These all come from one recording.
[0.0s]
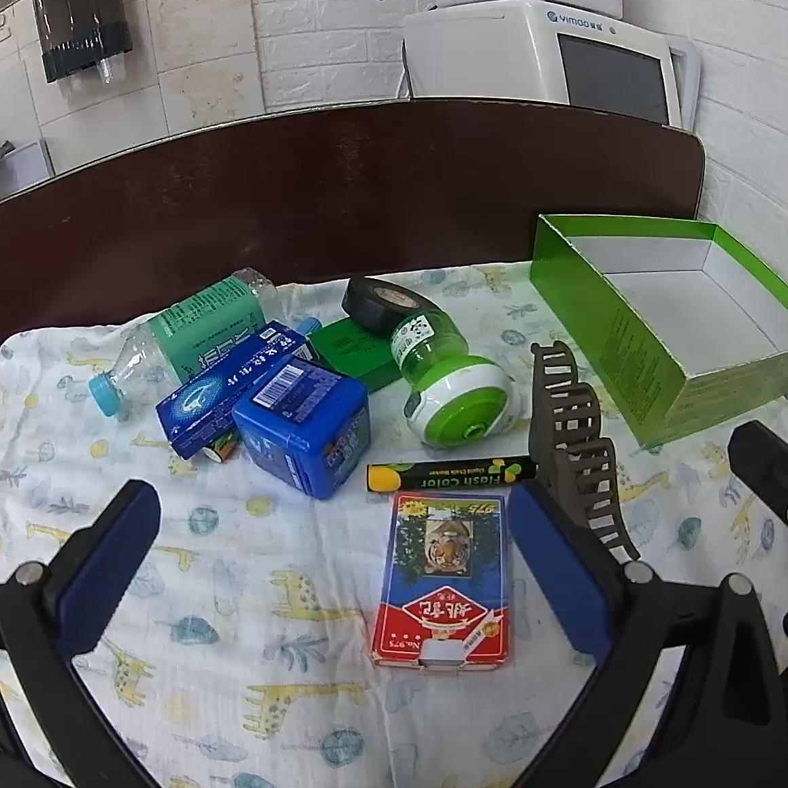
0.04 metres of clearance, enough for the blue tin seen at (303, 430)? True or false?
False.

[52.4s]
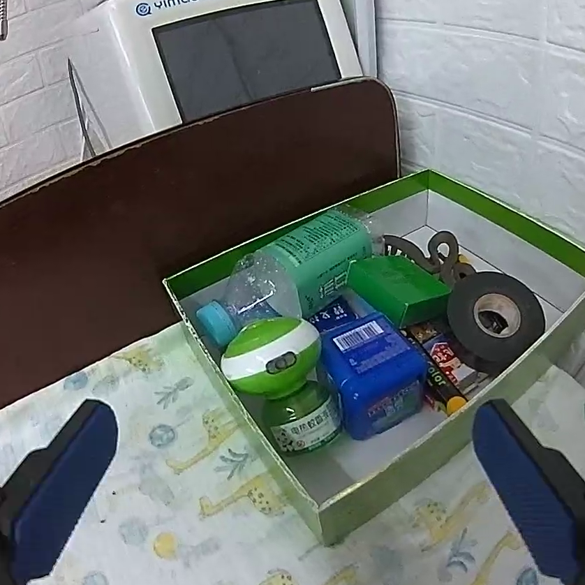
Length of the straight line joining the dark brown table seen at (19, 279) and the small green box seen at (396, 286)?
Roughly 0.262 metres in a straight line.

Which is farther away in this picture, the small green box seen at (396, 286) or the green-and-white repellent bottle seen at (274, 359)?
I'd go with the small green box.

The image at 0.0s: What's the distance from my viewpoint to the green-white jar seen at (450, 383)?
I'd estimate 0.202 metres.

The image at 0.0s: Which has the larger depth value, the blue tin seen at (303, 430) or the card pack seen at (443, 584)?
The blue tin is further.

